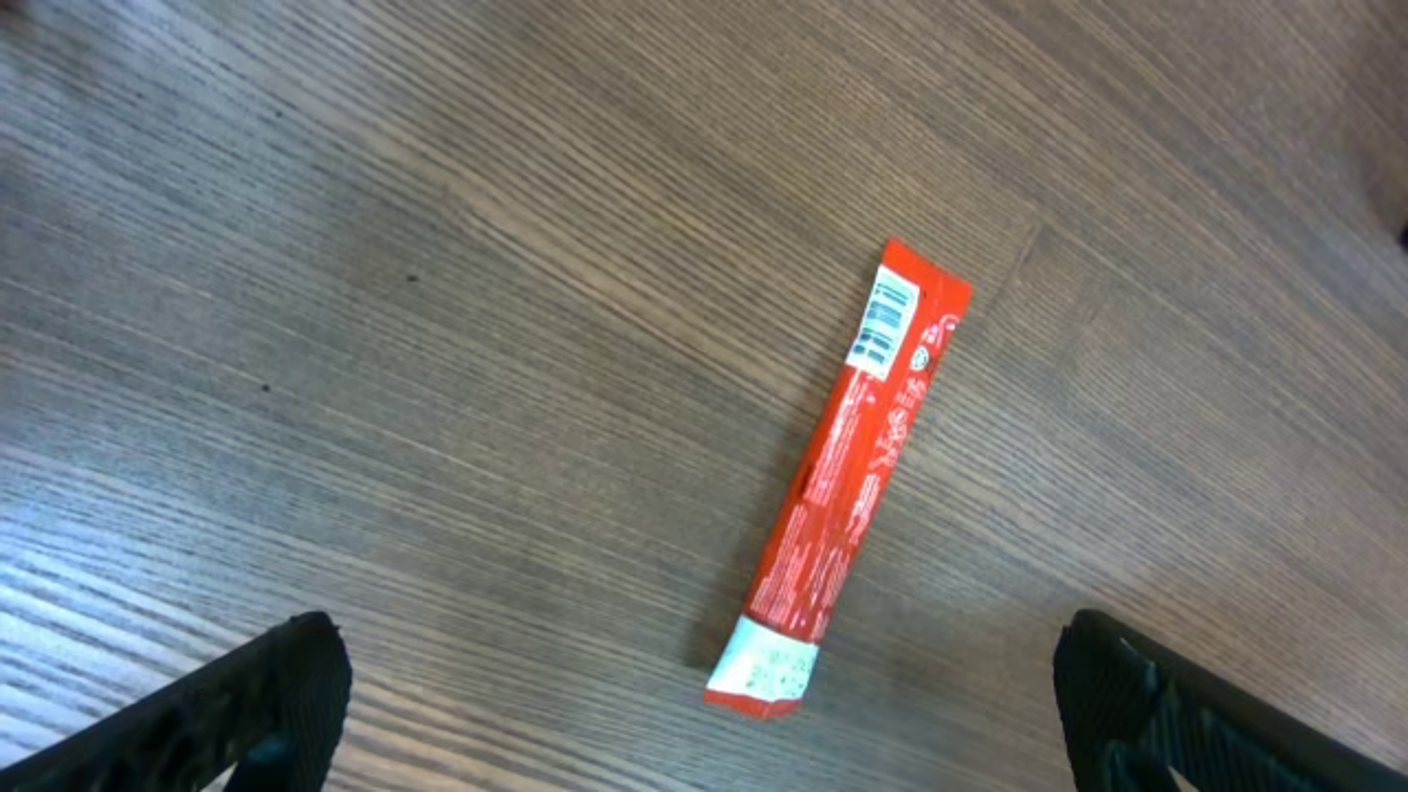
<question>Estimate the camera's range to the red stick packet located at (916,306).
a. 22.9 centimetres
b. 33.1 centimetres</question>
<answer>a</answer>
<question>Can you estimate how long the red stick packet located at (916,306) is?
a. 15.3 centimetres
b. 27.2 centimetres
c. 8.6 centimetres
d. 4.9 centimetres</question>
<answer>a</answer>
